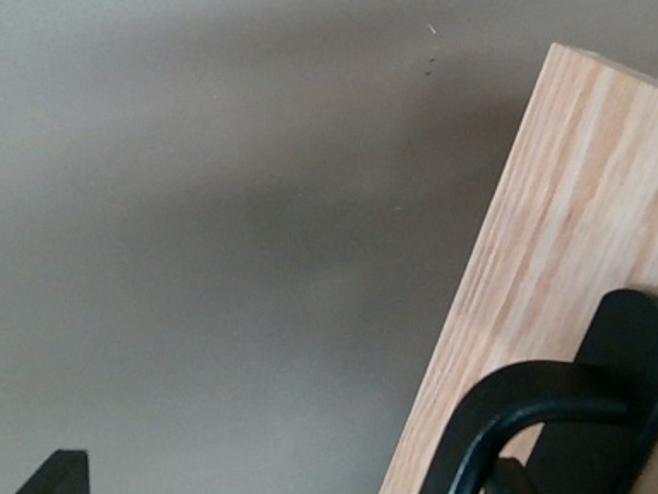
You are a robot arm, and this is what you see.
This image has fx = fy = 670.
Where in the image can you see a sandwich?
Sandwich not found
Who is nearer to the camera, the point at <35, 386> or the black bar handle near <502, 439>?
The black bar handle near <502, 439>
